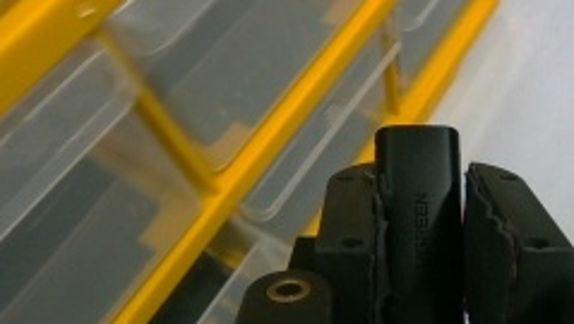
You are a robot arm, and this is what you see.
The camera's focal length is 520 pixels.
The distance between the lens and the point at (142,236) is 180 millimetres.
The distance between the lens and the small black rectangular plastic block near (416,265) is 85 millimetres.
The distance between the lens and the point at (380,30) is 243 millimetres.
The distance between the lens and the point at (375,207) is 86 millimetres.
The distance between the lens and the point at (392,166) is 89 millimetres.
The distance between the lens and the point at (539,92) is 328 millimetres.
